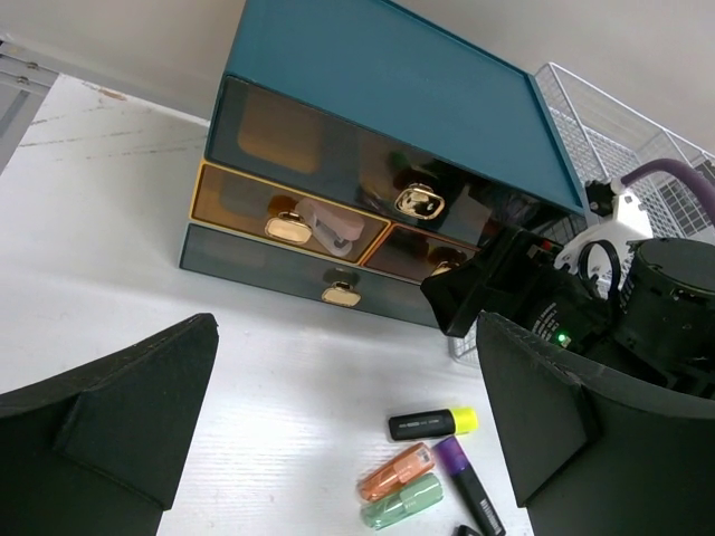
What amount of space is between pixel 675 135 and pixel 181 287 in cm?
67.6

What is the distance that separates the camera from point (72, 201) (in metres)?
0.430

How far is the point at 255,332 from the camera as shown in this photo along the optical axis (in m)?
0.440

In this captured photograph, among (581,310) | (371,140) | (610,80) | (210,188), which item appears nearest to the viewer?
(581,310)

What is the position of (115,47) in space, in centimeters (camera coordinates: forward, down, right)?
(53.2, -27.9, -30.2)

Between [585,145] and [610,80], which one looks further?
[610,80]

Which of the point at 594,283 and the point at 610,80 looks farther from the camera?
the point at 610,80

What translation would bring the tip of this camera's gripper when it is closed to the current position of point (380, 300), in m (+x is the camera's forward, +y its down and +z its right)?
(0.339, 0.014, 0.028)

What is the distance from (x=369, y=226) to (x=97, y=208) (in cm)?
28.0

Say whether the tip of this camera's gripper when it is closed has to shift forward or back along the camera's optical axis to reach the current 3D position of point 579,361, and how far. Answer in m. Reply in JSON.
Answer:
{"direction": "back", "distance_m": 0.054}

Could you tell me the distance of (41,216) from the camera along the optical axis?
40.9 cm

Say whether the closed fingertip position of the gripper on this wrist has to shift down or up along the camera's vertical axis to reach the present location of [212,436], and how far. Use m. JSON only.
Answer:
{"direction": "down", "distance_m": 0.122}

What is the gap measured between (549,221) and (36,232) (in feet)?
1.530

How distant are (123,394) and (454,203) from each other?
12.37 inches

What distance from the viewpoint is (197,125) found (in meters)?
0.562

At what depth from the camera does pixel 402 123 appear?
329 mm

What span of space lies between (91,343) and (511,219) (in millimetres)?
377

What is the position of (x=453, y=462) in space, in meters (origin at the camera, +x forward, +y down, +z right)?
(0.445, 0.193, 0.094)

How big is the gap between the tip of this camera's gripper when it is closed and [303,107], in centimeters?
19.3

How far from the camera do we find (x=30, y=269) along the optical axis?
37.8cm

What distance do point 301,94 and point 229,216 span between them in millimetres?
132

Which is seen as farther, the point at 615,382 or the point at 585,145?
the point at 585,145

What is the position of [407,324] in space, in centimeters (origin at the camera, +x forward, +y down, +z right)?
(53.4, 6.1, 5.7)

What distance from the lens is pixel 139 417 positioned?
99 millimetres

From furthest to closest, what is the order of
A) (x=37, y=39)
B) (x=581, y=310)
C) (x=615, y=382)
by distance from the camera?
(x=37, y=39), (x=581, y=310), (x=615, y=382)

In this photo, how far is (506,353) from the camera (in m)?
0.120

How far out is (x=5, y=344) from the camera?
1.115ft
